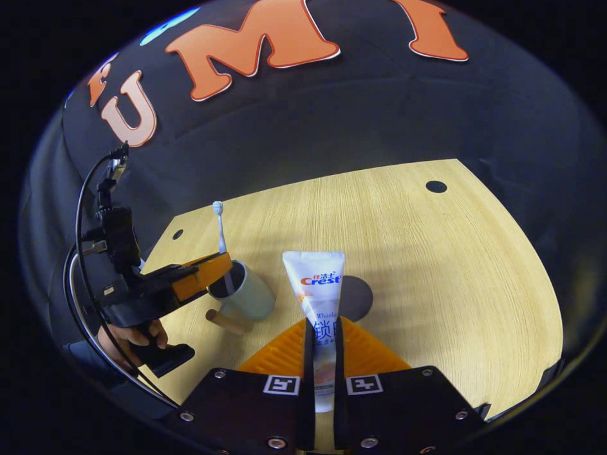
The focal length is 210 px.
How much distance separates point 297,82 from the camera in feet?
1.161

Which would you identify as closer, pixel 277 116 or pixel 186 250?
pixel 277 116

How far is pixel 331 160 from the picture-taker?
54.4cm

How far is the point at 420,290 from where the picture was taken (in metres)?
0.265

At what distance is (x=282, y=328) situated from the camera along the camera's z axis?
29.4 centimetres

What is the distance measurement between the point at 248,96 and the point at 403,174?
1.501 feet

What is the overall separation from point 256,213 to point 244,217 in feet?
0.124

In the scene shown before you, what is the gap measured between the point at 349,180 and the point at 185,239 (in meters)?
0.558

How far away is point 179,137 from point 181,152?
2.45 inches

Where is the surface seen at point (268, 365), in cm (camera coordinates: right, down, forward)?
(-1.9, 7.7, 8.0)

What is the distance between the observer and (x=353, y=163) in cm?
54.4

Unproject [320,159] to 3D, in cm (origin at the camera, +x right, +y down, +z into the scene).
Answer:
(4.5, -21.4, 54.3)

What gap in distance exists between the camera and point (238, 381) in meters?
0.059

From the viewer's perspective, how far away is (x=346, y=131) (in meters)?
0.461

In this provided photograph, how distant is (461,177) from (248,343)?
2.112 ft

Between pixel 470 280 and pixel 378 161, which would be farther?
pixel 378 161

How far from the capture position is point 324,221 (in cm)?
45.5

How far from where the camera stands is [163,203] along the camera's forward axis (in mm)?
706

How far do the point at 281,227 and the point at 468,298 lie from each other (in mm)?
418

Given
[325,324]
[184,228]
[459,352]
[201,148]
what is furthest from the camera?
[184,228]

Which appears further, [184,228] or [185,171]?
[184,228]

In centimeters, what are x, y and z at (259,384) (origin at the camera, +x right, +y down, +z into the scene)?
(-1.9, 7.1, 5.9)

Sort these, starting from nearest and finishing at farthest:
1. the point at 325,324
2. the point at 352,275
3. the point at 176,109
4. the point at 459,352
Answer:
the point at 325,324 < the point at 459,352 < the point at 352,275 < the point at 176,109
